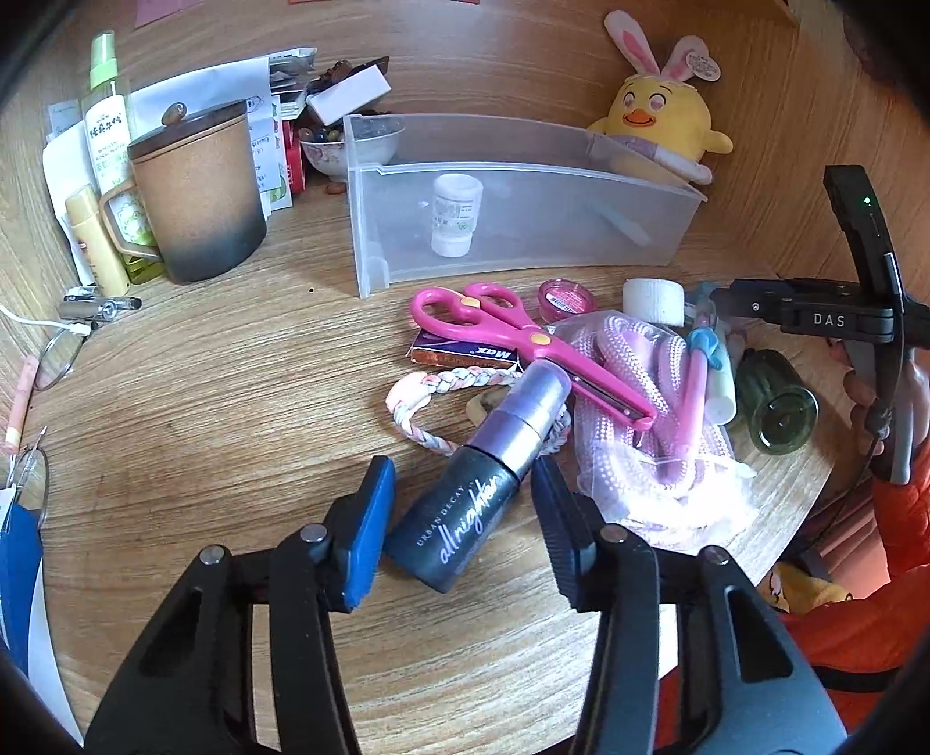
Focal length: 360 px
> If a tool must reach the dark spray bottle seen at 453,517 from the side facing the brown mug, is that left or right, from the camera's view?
left
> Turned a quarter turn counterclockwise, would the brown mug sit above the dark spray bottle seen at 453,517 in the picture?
no
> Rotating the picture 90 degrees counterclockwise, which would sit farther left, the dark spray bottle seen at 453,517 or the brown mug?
the brown mug
